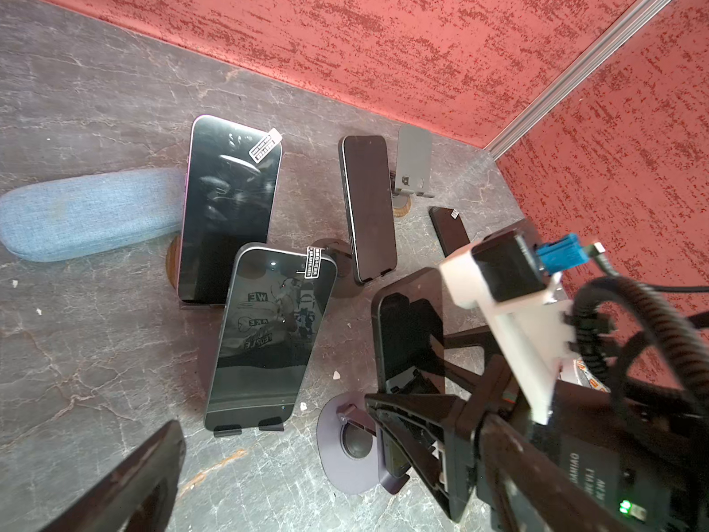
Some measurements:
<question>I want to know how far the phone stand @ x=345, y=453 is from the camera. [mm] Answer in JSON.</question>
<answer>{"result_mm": 296}</answer>
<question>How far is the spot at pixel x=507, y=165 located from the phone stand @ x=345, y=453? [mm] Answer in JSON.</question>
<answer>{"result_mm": 836}</answer>
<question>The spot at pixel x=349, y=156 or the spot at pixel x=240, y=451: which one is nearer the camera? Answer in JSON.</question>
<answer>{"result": "spot at pixel x=240, y=451"}</answer>
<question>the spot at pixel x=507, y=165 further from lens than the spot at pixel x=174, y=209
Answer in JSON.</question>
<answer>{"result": true}</answer>
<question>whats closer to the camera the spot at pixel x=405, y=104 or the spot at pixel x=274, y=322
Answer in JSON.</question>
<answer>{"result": "spot at pixel x=274, y=322"}</answer>
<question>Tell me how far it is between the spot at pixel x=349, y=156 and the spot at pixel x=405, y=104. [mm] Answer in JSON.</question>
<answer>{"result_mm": 453}</answer>
